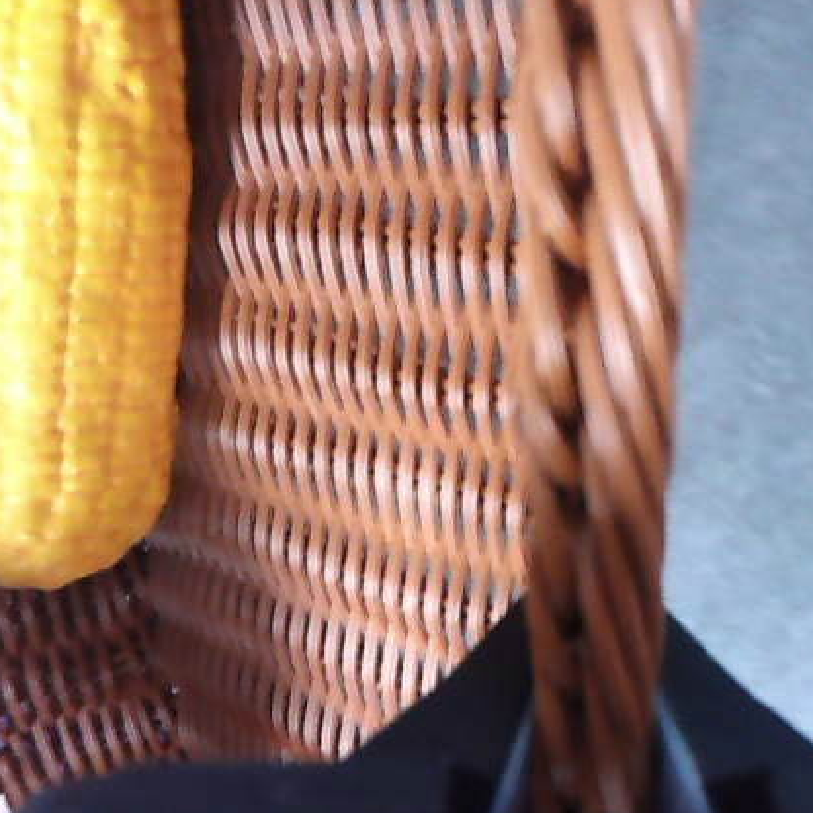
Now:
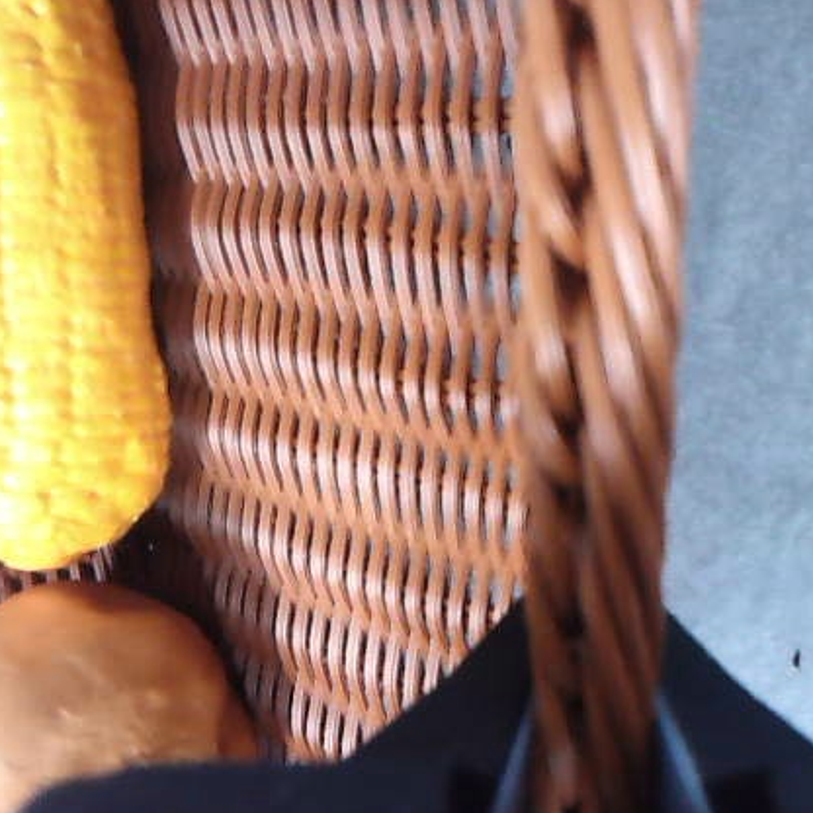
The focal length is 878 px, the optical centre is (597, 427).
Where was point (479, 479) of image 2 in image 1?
moved
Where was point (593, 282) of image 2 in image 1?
moved
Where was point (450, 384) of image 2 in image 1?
moved
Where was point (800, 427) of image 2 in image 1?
out of view
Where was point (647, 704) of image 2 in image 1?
on the gripper
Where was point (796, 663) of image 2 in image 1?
out of view
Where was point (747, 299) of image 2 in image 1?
out of view
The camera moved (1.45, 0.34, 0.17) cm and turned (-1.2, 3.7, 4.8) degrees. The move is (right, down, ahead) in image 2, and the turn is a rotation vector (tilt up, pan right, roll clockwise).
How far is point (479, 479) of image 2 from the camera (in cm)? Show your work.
Same point in image 1: it moved, so can't triangulate
Depth ≈ 17.1 cm
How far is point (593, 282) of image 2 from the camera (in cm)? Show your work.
Same point in image 1: it moved, so can't triangulate
Depth ≈ 8.3 cm
